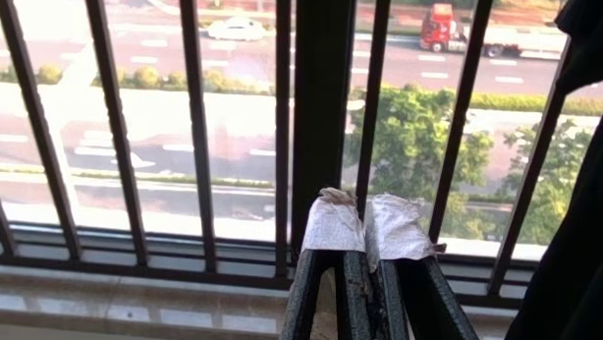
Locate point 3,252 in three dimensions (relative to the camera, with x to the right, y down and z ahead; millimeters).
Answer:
(-566, 156, 1215)

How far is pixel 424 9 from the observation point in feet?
2.902

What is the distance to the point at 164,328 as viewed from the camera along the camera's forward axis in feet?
3.838

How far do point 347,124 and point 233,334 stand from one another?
1.437 ft

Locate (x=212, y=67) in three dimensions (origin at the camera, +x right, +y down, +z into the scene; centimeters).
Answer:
(-13.2, -15.0, 97.9)

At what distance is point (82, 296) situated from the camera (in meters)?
1.211

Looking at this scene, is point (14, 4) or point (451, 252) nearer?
point (14, 4)

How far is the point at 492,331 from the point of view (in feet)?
3.696

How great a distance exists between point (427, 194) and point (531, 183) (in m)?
0.171

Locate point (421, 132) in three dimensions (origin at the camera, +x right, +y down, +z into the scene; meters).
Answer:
(0.187, -0.057, 1.012)

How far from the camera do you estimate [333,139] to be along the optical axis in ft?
3.390

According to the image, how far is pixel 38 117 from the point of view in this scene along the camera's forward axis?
1.026 metres

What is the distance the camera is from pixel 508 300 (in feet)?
3.777

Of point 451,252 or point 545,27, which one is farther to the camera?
point 451,252

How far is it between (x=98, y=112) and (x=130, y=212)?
0.182 meters

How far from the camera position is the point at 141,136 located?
3.518 ft

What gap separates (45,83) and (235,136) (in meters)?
0.303

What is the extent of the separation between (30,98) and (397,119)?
563mm

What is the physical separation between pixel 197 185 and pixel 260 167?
0.114m

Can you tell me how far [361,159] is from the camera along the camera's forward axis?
103.3 centimetres
